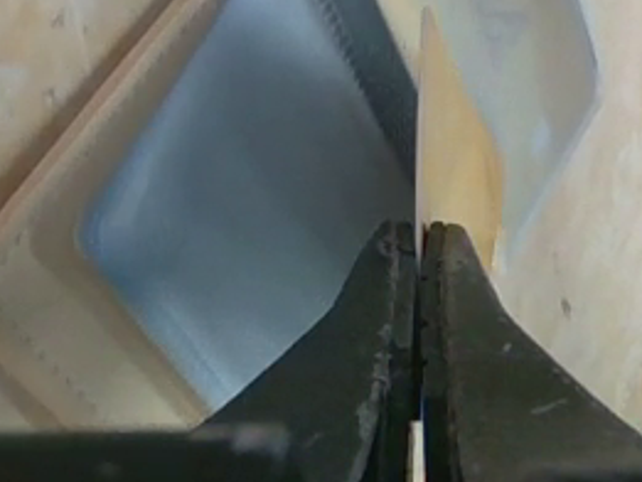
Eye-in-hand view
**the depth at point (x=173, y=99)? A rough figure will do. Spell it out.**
fifteen centimetres

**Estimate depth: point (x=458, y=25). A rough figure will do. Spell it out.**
twenty centimetres

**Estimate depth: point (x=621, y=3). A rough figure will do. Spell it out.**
thirty centimetres

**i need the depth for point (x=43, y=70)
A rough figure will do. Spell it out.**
fourteen centimetres

